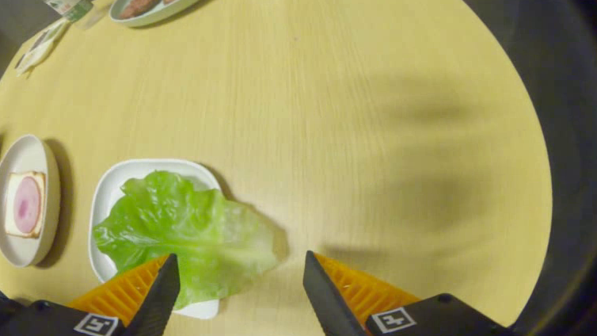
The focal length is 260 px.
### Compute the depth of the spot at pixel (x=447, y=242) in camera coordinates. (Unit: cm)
18.5

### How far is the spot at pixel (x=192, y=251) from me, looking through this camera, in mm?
170

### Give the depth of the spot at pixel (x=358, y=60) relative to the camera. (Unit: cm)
23.8

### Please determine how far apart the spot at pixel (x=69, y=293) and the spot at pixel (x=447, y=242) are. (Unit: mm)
400

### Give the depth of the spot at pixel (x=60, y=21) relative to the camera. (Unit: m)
0.335

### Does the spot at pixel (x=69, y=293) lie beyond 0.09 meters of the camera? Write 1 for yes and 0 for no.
1

